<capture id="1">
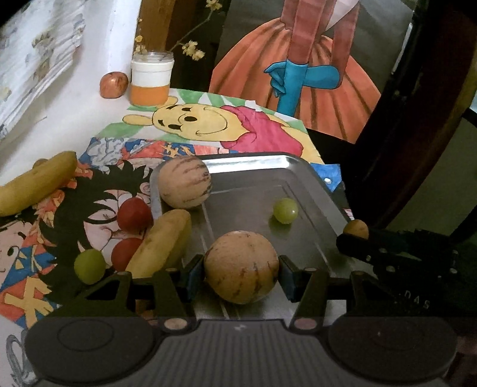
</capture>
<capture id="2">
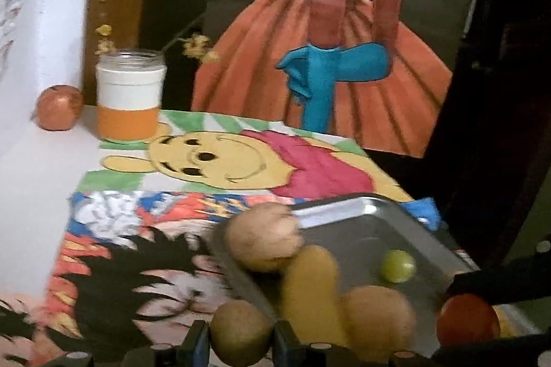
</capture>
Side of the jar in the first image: left.
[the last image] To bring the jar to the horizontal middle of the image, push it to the right.
